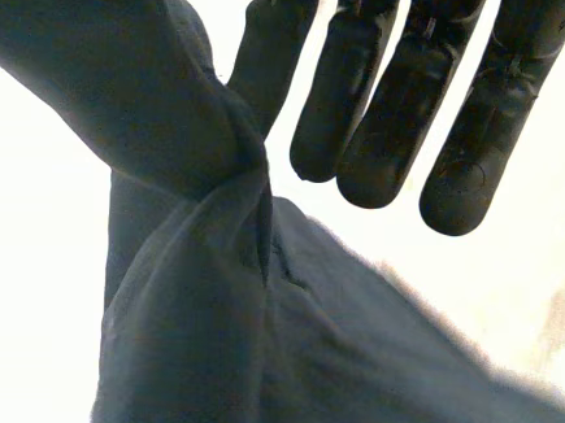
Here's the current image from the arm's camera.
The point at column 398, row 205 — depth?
The depth is 66.6 centimeters.
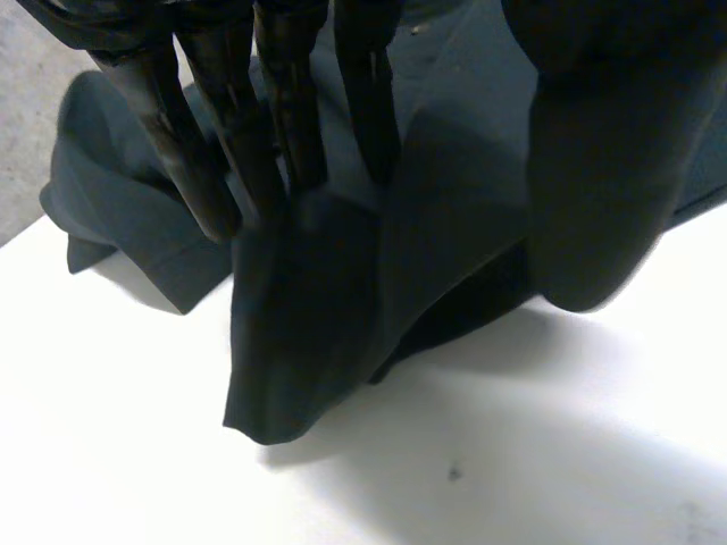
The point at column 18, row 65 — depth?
The depth is 56.5 centimeters.
